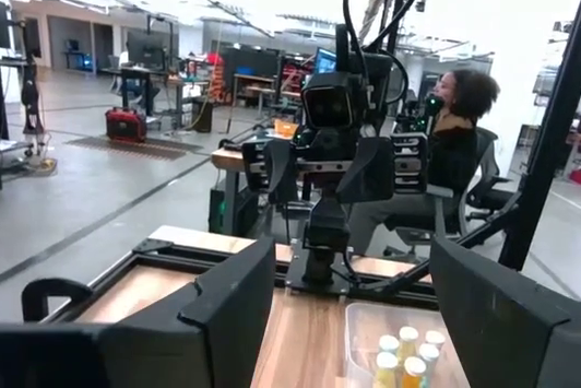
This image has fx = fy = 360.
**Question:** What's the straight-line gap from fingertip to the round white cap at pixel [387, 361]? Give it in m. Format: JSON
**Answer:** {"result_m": 0.408}

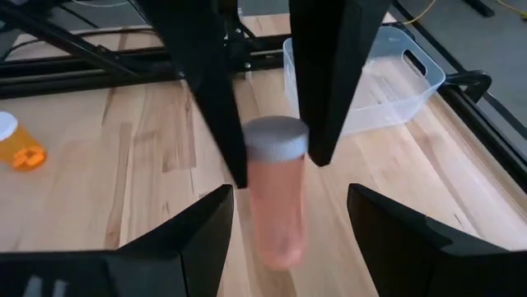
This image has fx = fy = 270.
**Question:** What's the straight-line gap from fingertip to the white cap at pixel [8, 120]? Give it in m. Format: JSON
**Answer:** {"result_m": 0.356}

